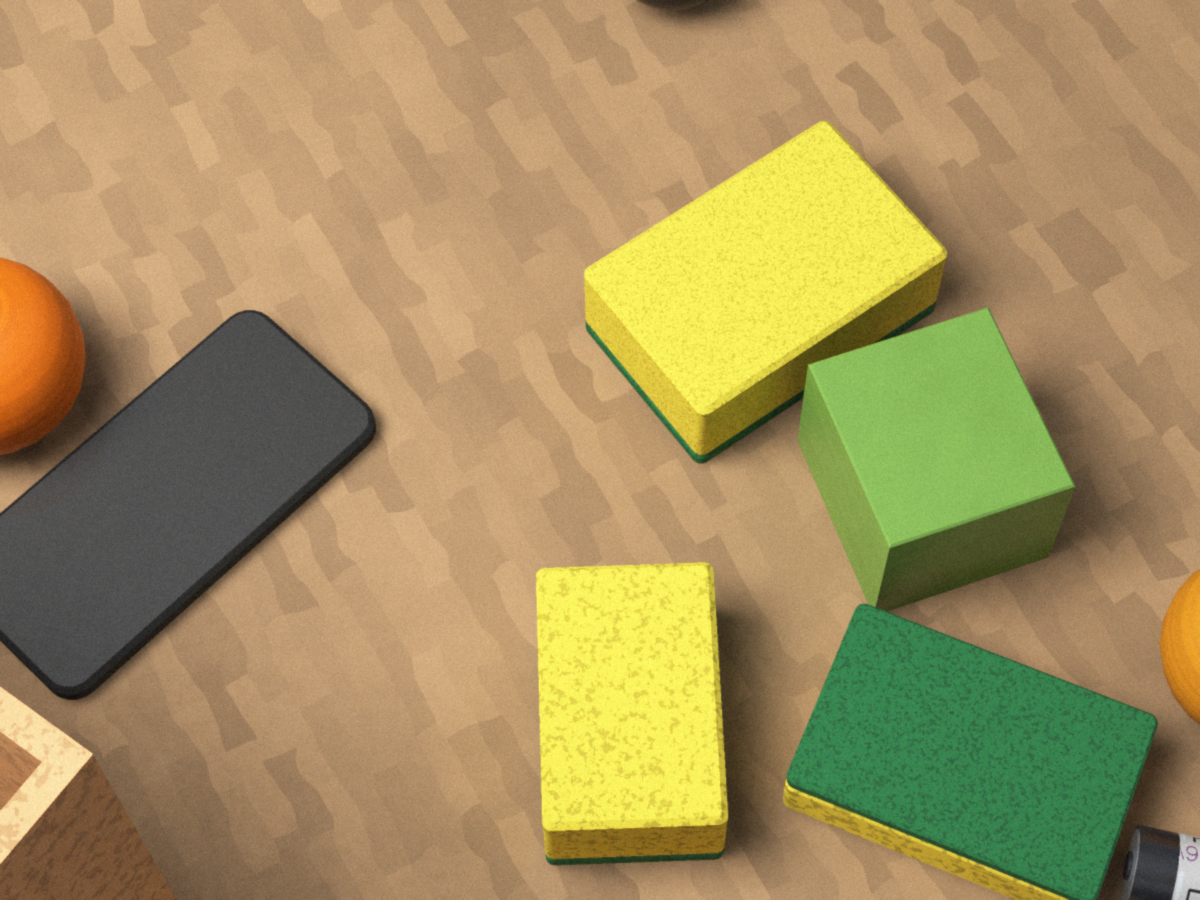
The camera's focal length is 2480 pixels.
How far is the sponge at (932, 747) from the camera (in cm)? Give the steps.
Actual span ≈ 10.0 cm
Opposite edges: (816, 703), (1123, 821)
Span in the image = √((1123 - 816)² + (821 - 703)²) = 329 px
Distance from the camera = focal length · actual span / span in the image = 2480 · 10.0 / 329 = 75.4 cm
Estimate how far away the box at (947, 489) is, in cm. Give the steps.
Actual span ≈ 8.7 cm
Opposite edges: (883, 341), (985, 577)
Span in the image = √((985 - 883)² + (577 - 341)²) = 257 px
Distance from the camera = focal length · actual span / span in the image = 2480 · 8.7 / 257 = 84.0 cm
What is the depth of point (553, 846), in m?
0.766
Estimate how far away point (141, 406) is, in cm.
84.9
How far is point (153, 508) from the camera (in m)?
0.832
